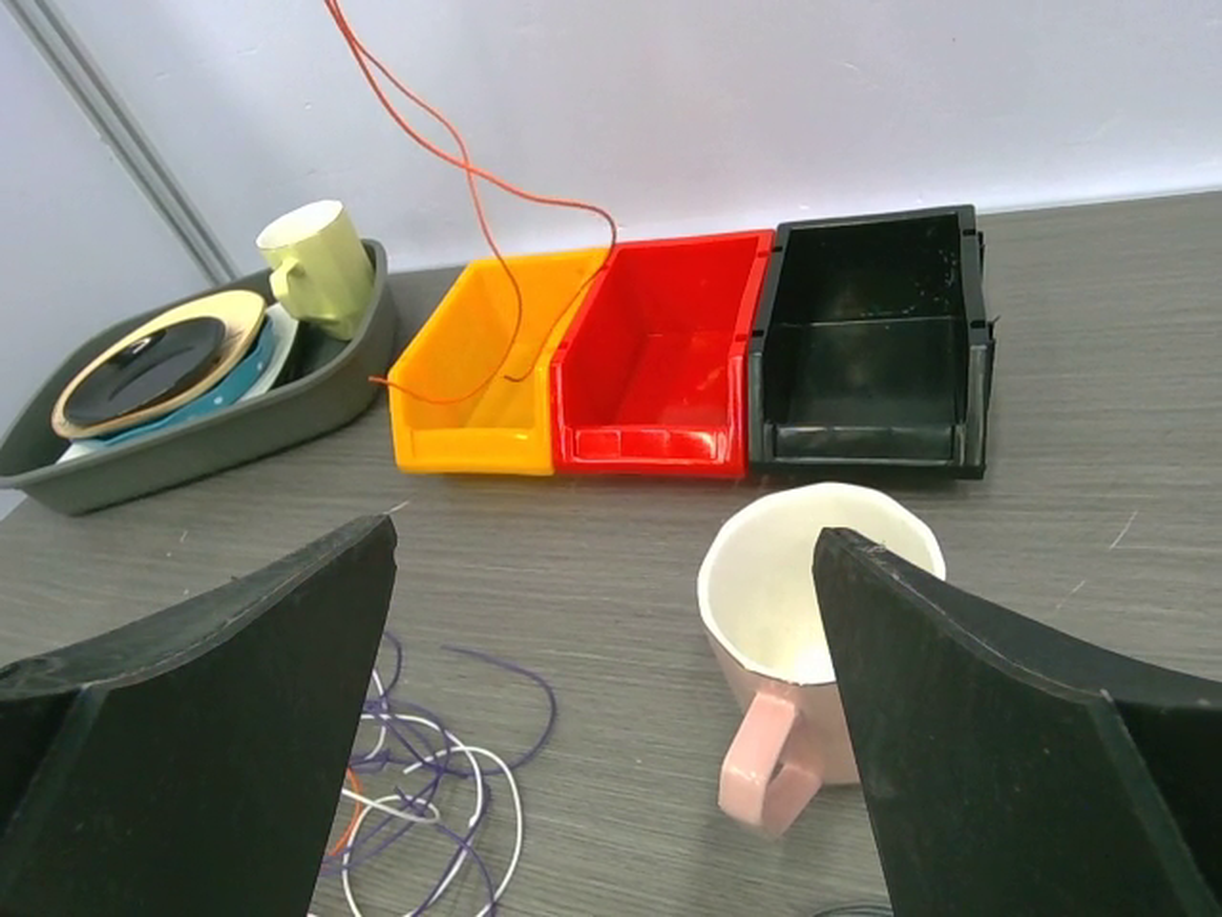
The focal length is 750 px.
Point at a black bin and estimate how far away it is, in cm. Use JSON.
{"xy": [871, 335], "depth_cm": 51.1}
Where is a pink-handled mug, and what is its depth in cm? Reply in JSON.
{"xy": [791, 749], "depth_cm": 23.7}
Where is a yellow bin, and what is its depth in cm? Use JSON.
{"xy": [434, 440], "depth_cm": 49.4}
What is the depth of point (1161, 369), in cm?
42.0
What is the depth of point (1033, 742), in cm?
7.2
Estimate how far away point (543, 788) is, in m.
0.347
